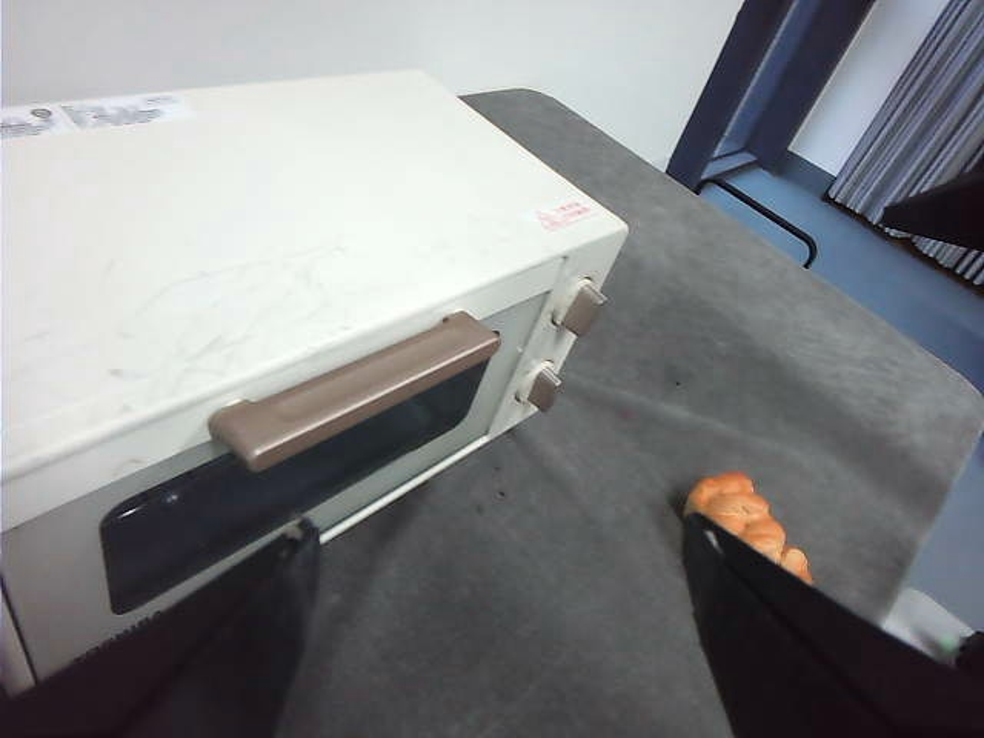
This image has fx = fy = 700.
the handle at pixel (265, 431) lateral side - left
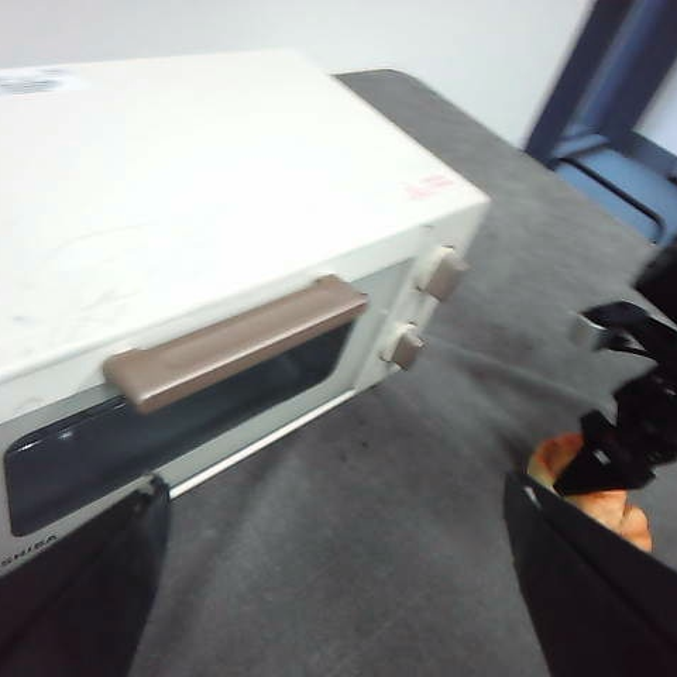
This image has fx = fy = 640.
the handle at pixel (154, 377) lateral side - left
